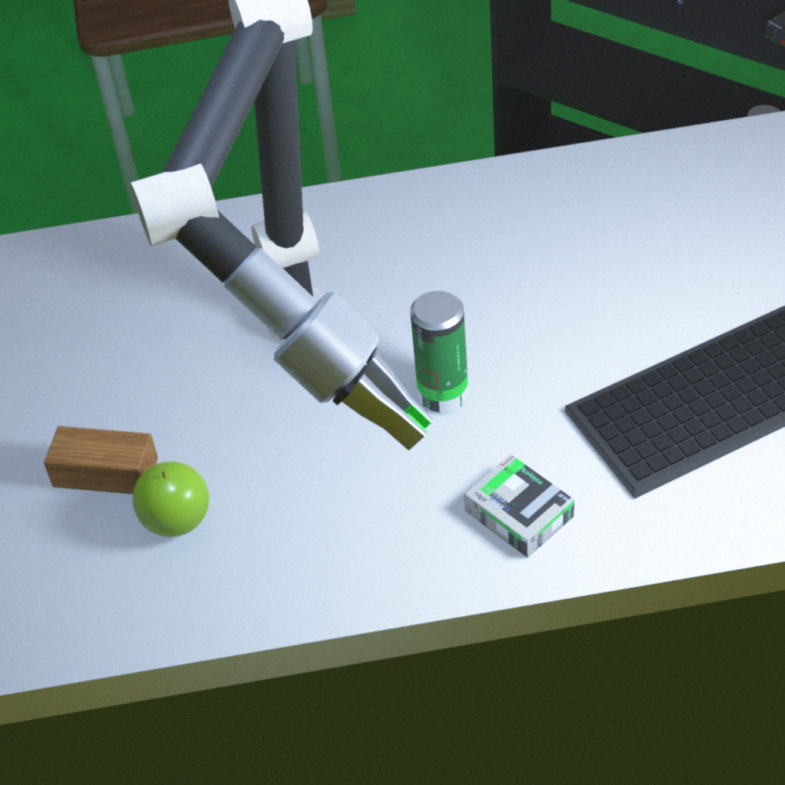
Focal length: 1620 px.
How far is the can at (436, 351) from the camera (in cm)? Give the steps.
True span ≈ 5.2 cm
Edge pixels: (414, 353), (466, 349)
Span in the image = √((466 - 414)² + (353 - 349)²) = 52 px
Distance from the camera = focal length × true span / span in the image = 1620 × 5.2 / 52 = 162.0 cm
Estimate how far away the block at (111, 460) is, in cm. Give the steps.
True span ≈ 10.7 cm
Edge pixels: (46, 455), (154, 464)
Span in the image = √((154 - 46)² + (464 - 455)²) = 108 px
Distance from the camera = focal length × true span / span in the image = 1620 × 10.7 / 108 = 160.5 cm
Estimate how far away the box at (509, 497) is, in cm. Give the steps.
True span ≈ 8.8 cm
Edge pixels: (483, 477), (556, 532)
Span in the image = √((556 - 483)² + (532 - 477)²) = 91 px
Distance from the camera = focal length × true span / span in the image = 1620 × 8.8 / 91 = 156.7 cm
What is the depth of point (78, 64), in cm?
350.5
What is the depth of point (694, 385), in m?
1.649
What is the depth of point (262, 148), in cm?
150.3
